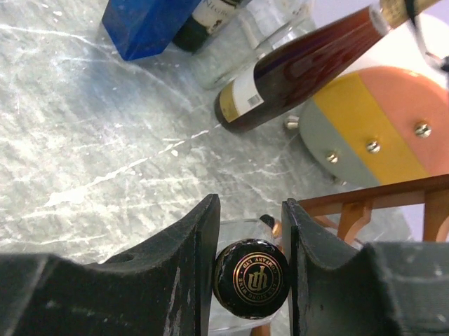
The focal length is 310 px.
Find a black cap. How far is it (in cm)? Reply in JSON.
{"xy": [250, 286], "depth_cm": 11.0}
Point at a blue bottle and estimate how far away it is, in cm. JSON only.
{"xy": [142, 22], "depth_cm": 32.2}
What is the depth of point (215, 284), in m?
0.113
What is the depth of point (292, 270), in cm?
10.3
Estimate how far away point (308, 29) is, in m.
0.651
